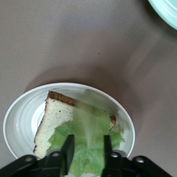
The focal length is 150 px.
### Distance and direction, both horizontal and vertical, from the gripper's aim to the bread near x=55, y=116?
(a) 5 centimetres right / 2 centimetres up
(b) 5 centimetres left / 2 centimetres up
b

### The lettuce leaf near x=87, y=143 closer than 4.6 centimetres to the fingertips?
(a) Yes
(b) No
a

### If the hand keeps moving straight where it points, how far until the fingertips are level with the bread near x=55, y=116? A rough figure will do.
5 centimetres

